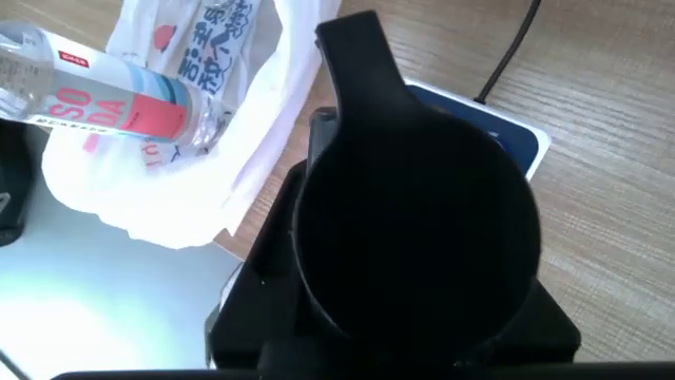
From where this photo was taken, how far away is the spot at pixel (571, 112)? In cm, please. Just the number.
21.2

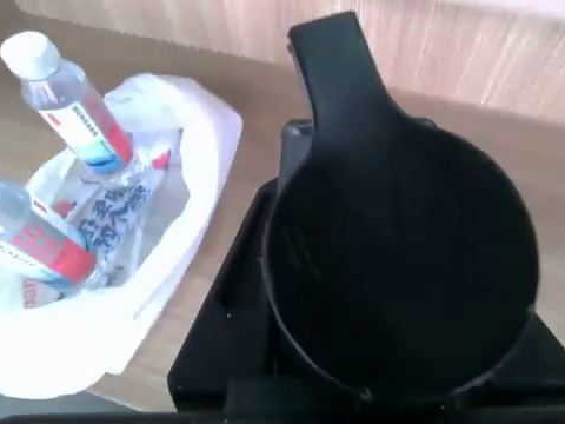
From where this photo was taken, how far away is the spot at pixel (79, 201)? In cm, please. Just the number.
47.5

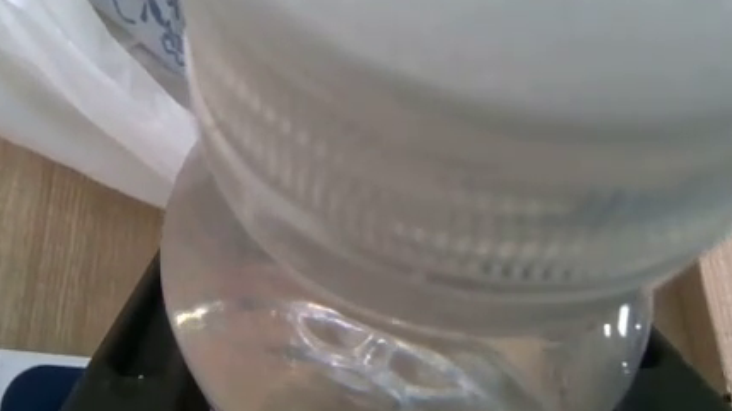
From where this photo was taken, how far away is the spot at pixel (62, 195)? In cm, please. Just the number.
22.1

